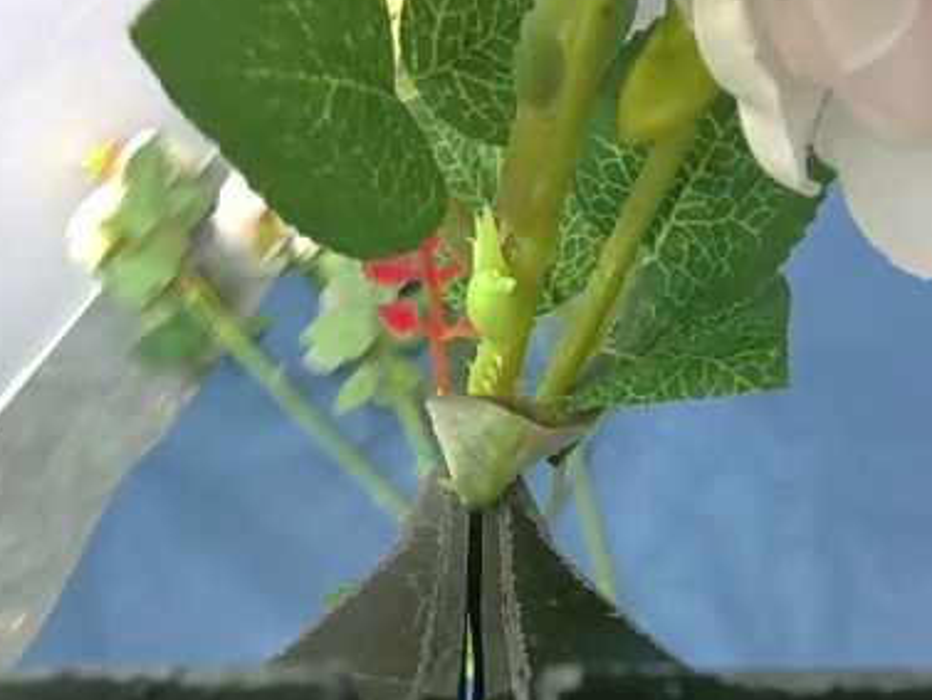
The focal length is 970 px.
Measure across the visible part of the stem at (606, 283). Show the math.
True size ≈ 3.8 cm
Edge pixels: (552, 401), (679, 127)
Apparent size = √((679 - 552)² + (401 - 127)²) = 302 px
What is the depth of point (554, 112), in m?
0.102
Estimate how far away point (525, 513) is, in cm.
12.3
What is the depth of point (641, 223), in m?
0.113
